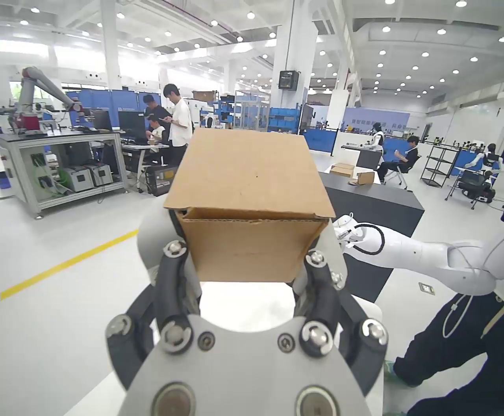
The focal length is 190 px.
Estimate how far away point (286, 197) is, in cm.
9.4
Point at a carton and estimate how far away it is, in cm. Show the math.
Position in the image: (249, 199)
Opposite edges: (164, 203), (332, 208)
Apparent span = √((332 − 164)² + (208 − 203)²) = 168 px
Actual span ≈ 7.9 cm
Distance = focal length × actual span / apparent span = 190 × 7.9 / 168 = 8.9 cm
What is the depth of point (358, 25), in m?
6.049
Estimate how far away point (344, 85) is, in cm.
676.9
